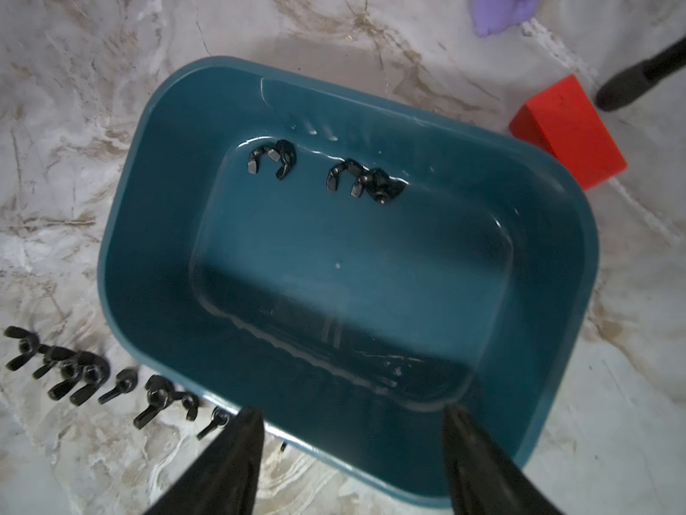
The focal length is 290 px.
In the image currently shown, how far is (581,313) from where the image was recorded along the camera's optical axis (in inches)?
4.71

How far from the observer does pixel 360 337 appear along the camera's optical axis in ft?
0.659

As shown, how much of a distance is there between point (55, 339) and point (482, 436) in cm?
34.2

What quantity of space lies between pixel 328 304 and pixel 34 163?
296 mm

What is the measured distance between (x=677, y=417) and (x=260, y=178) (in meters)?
0.302

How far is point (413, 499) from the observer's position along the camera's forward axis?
0.133 m

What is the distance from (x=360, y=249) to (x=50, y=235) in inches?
10.94

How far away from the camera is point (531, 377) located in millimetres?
134

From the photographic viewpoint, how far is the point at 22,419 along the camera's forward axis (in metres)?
0.267

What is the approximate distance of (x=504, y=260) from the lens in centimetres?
18.1

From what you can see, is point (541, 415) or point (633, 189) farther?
point (633, 189)

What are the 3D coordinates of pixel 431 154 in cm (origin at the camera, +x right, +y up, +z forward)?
(5.1, 5.4, 16.1)

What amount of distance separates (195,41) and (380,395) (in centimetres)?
29.3

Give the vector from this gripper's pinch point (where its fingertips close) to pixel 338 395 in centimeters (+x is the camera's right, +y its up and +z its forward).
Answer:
(-0.7, -3.4, 9.4)

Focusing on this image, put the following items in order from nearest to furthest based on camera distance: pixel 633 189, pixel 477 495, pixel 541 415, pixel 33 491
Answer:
pixel 477 495 < pixel 541 415 < pixel 633 189 < pixel 33 491

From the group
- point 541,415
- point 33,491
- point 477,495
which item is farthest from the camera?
point 33,491

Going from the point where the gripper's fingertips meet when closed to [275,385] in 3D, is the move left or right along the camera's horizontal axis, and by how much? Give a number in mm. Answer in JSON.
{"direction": "left", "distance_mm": 45}

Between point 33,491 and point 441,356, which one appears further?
point 33,491

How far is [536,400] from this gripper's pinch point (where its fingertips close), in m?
0.087

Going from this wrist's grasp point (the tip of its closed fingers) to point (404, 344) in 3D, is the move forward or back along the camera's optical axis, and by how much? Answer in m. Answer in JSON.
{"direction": "forward", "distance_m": 0.099}

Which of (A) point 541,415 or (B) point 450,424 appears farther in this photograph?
(A) point 541,415

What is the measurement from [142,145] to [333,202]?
0.381ft

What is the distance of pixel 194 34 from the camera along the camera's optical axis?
0.783 feet

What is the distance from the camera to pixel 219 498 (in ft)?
0.226

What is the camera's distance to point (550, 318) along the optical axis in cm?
13.4

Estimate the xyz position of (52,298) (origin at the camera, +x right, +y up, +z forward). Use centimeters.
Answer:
(-25.4, -3.3, 26.3)

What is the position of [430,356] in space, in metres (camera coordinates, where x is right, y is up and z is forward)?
(0.059, -0.062, 0.191)
